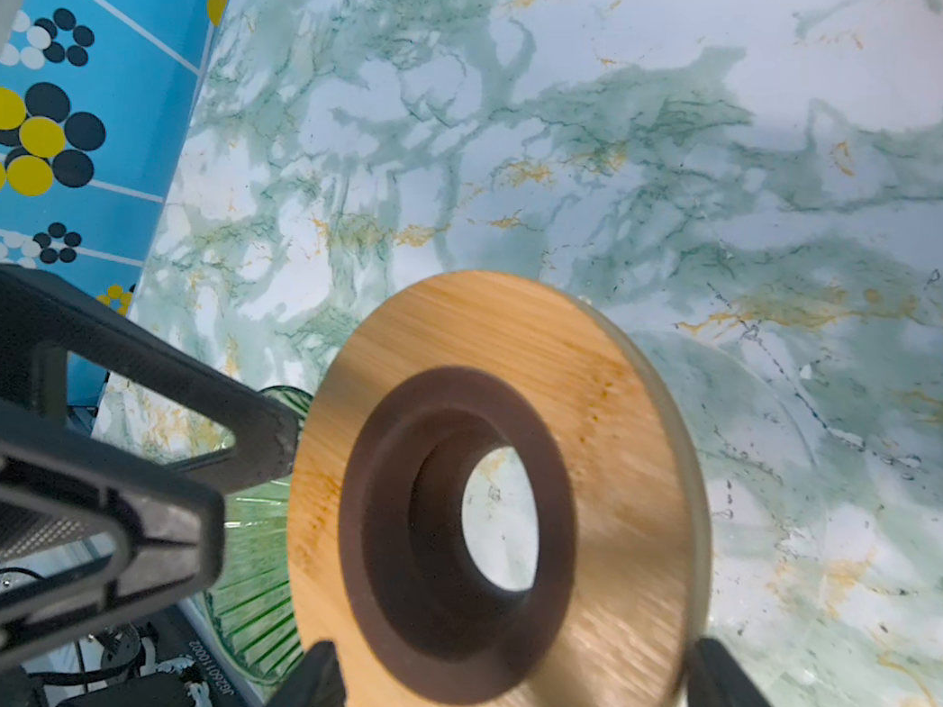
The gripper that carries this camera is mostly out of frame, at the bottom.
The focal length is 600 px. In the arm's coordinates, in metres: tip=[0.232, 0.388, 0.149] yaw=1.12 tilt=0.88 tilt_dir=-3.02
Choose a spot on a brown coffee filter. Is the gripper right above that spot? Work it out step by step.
Brown coffee filter: pixel (513, 696)
Going straight down, the gripper lands at: (548, 651)
Gap right in the picture: about -0.007 m
Gap up in the picture: about -0.008 m
Picture right, in the arm's axes = (cos(yaw), sin(yaw)) = (cos(1.12), sin(1.12)) = (0.436, 0.900)
Picture up, in the arm's axes = (-sin(yaw), cos(yaw)) = (-0.900, 0.436)
Move = gap right * picture right + gap up * picture up = -0.007 * (0.436, 0.900) + (-0.008) * (-0.900, 0.436) = (0.004, -0.010) m
Goal = tip + move = (0.232, 0.388) + (0.004, -0.010) = (0.236, 0.378) m
Length of the move = sqrt(0.004^2 + (-0.010)^2) = 0.011 m
Lined up (within 0.02 m)? 0.011 < 0.02, so yes
